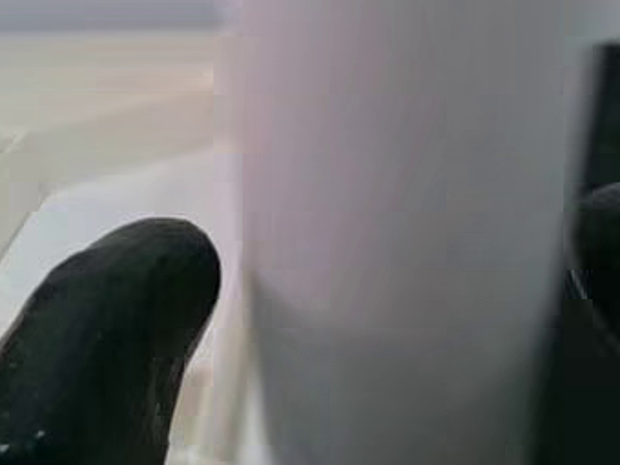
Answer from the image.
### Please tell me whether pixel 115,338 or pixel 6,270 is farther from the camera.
pixel 6,270

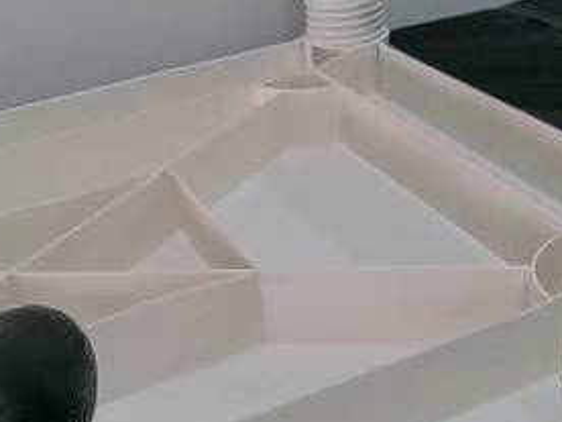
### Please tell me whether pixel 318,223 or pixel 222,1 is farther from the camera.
pixel 222,1

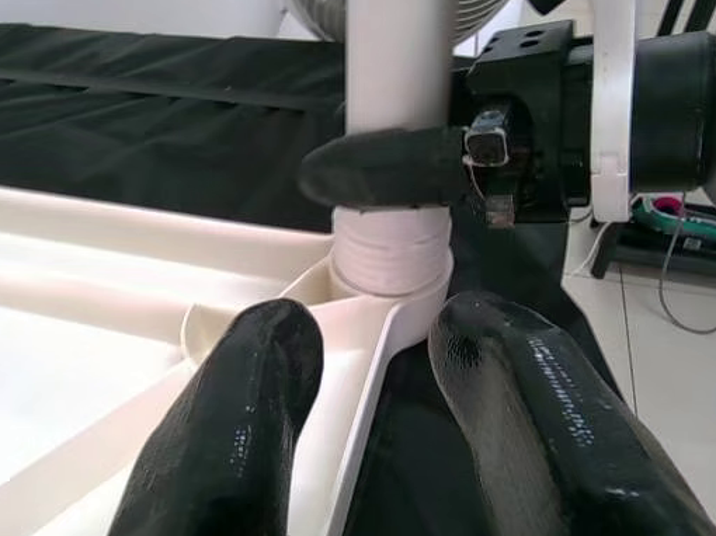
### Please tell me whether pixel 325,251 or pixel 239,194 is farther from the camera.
pixel 239,194

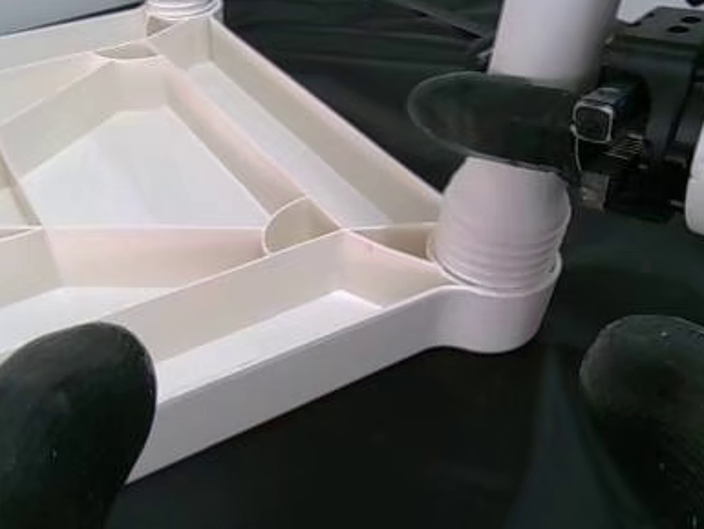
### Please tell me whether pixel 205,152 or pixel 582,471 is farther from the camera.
pixel 205,152

